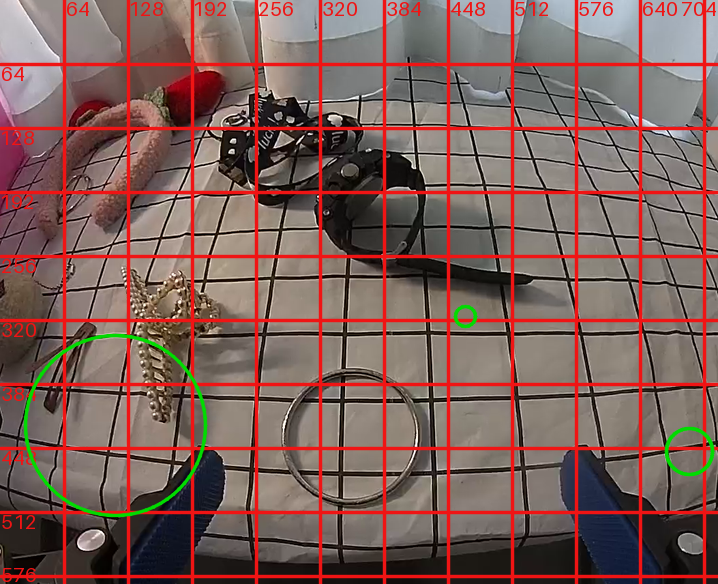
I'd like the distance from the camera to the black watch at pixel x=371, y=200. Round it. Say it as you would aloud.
Twenty-seven centimetres

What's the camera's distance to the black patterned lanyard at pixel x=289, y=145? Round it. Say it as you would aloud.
Thirty-two centimetres

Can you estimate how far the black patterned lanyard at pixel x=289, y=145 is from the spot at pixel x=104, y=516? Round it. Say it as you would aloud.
Twenty-nine centimetres

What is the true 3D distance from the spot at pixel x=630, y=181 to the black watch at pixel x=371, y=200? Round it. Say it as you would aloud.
Twenty-two centimetres

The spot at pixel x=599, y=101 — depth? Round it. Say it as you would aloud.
Thirty-six centimetres

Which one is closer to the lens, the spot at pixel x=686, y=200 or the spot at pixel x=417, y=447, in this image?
The spot at pixel x=417, y=447

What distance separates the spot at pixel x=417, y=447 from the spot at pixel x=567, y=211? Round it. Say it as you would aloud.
Twenty centimetres

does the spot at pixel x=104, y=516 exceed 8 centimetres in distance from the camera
Yes

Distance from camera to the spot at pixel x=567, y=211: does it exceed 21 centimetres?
Yes

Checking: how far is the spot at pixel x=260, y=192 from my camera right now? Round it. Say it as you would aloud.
Twenty-eight centimetres

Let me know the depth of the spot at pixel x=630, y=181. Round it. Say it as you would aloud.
Thirty centimetres

